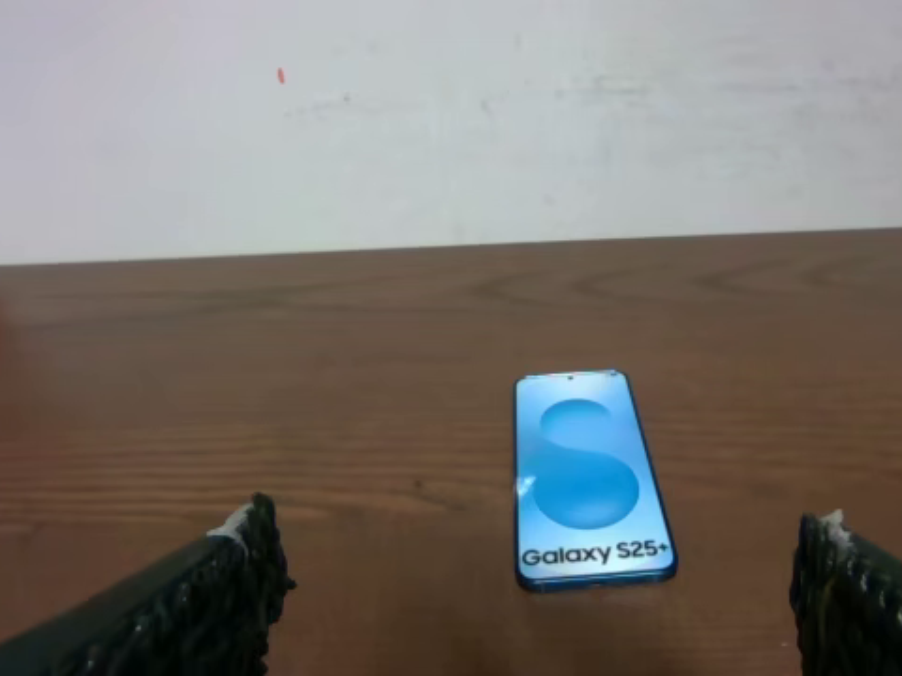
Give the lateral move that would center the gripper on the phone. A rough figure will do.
Right 23 millimeters
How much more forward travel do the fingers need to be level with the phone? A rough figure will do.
~154 millimeters
